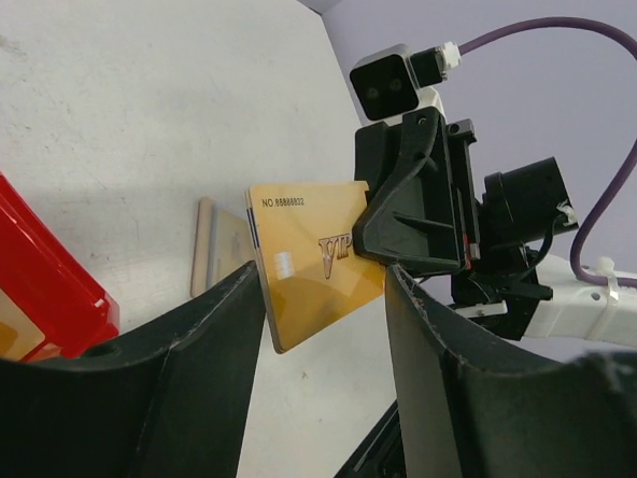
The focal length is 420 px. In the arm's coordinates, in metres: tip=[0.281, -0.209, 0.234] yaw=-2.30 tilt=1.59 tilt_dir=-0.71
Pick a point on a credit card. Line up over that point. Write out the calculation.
Credit card: pixel (315, 281)
Going straight down, the gripper lands at: (310, 278)
Gap right in the picture ≈ 0.004 m
Gap up in the picture ≈ 0.002 m
Picture right, in the arm's axes = (cos(yaw), sin(yaw)) = (cos(-2.30), sin(-2.30)) = (-0.666, -0.746)
Picture up, in the arm's axes = (-sin(yaw), cos(yaw)) = (0.746, -0.666)
Move = gap right × picture right + gap up × picture up = 0.004 × (-0.666, -0.746) + 0.002 × (0.746, -0.666) = (-0.001, -0.004) m
Target = tip + move = (0.281, -0.209) + (-0.001, -0.004) = (0.280, -0.213) m
Distance to move = √((-0.001)² + (-0.004)²) = 0.004 m
Lined up before moving (within 0.02 m)? 0.004 < 0.02, so yes
